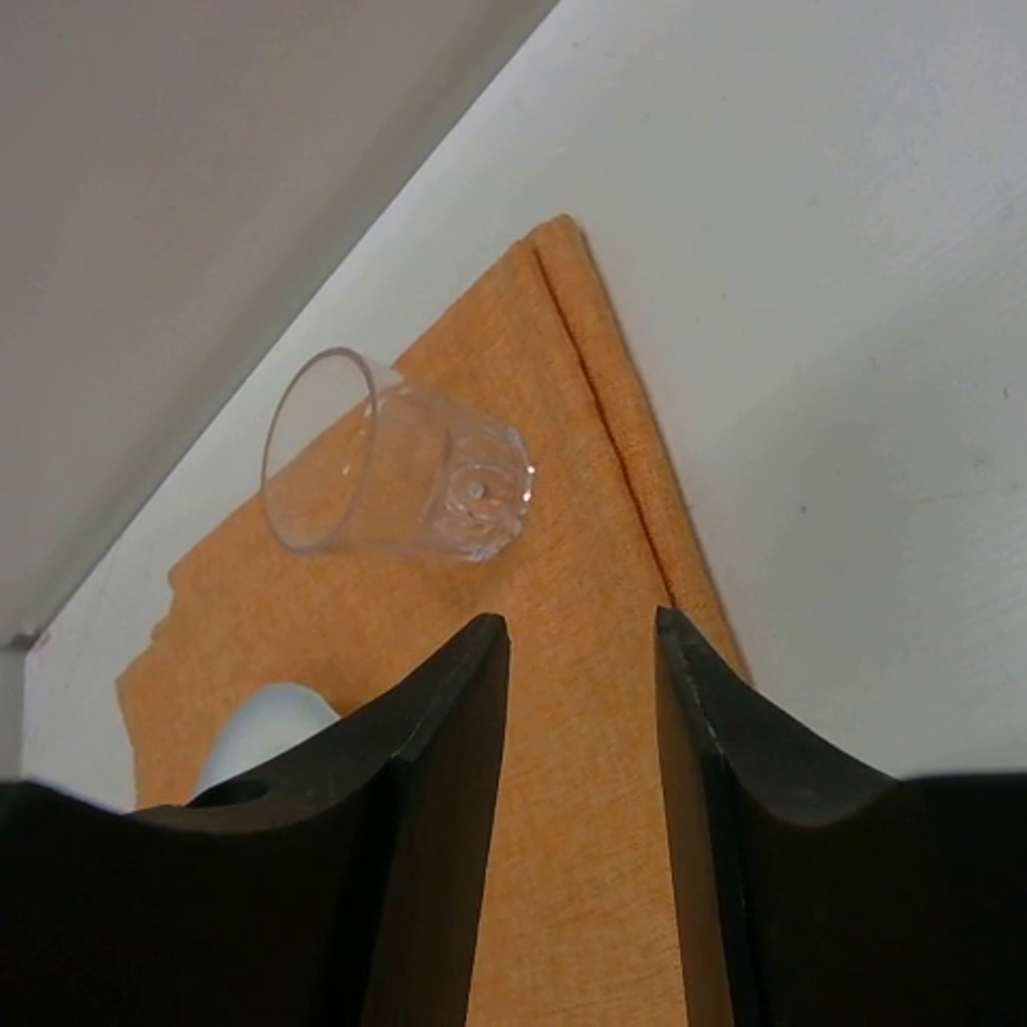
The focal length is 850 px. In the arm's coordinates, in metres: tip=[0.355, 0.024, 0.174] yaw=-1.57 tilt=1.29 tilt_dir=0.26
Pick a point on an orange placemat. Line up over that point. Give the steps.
Orange placemat: at (578, 931)
Where the gripper would land: (922, 696)
Gap right in the picture ~ -0.132 m
Gap up in the picture ~ -0.074 m
Picture right, in the arm's axes = (cos(yaw), sin(yaw)) = (cos(-1.57), sin(-1.57)) = (0.001, -1.000)
Picture up, in the arm's axes = (-sin(yaw), cos(yaw)) = (1.000, 0.001)
Move = gap right * picture right + gap up * picture up = -0.132 * (0.001, -1.000) + (-0.074) * (1.000, 0.001) = (-0.074, 0.132) m
Target = tip + move = (0.355, 0.024) + (-0.074, 0.132) = (0.281, 0.156) m
Length of the move = sqrt((-0.074)**2 + 0.132**2) = 0.151 m
Lined up before the move (within 0.02 m)? 0.151 >= 0.02, so no
